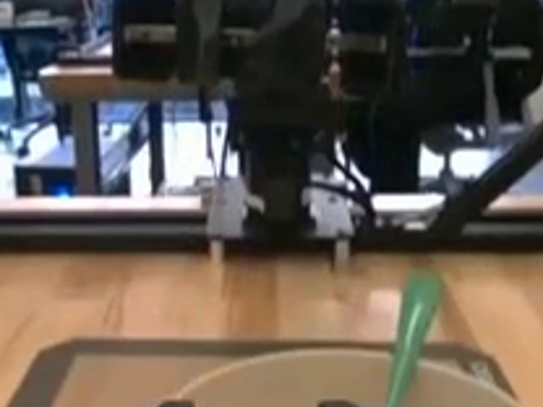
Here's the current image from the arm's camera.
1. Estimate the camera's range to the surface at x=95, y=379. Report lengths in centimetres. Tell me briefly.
The depth of the surface at x=95, y=379 is 52.7 cm.
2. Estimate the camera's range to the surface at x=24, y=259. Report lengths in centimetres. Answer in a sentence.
In camera coordinates, the surface at x=24, y=259 has a depth of 74.9 cm.
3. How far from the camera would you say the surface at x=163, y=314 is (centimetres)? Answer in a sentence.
By my estimate, the surface at x=163, y=314 is 63.0 cm from the camera.
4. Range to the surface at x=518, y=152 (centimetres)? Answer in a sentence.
The z-distance from the camera to the surface at x=518, y=152 is 74.6 cm.
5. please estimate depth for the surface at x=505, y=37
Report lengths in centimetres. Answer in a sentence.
From the lens, the surface at x=505, y=37 is about 296.5 cm away.
